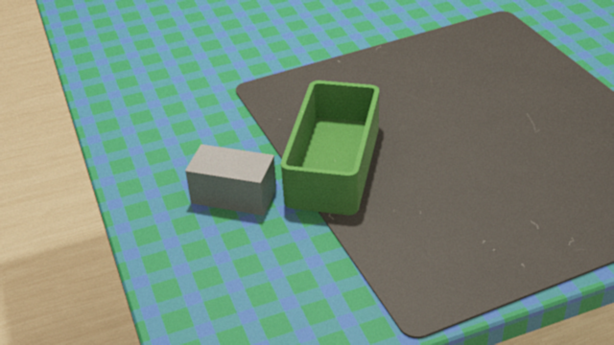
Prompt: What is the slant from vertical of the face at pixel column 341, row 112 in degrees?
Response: 0

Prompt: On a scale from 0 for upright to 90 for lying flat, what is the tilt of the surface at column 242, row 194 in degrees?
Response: 0

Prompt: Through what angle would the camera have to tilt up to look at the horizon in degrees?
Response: 40

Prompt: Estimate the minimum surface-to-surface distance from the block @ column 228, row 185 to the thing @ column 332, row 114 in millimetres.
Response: 11

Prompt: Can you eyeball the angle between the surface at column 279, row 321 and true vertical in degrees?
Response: 90

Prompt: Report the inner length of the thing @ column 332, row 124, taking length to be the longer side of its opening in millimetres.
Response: 127

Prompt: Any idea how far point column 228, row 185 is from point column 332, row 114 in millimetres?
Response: 155

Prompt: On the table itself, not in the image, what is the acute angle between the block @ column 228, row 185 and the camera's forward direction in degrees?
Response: 72

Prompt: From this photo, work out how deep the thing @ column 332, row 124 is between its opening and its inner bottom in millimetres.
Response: 41

